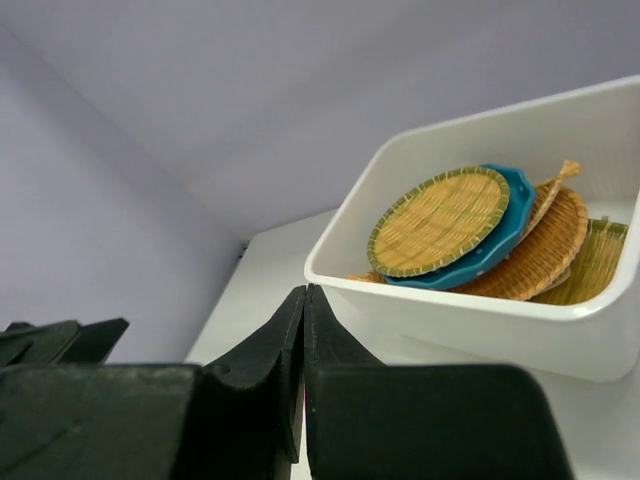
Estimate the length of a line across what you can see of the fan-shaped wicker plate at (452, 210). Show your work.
Real size ≈ 17.0 cm
Edge pixels: (372, 265), (503, 178)
Size in pixels = √((503 - 372)² + (265 - 178)²) = 157 px
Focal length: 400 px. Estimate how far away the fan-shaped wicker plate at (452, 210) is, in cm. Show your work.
Distance = focal length × real size / size in pixels = 400 × 17.0 / 157 = 43.3 cm
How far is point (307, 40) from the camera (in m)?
0.648
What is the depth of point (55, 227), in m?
0.784
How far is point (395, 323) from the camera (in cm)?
50.6
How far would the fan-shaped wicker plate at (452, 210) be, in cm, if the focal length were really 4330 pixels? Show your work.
Distance = focal length × real size / size in pixels = 4330 × 17.0 / 157 = 468.9 cm
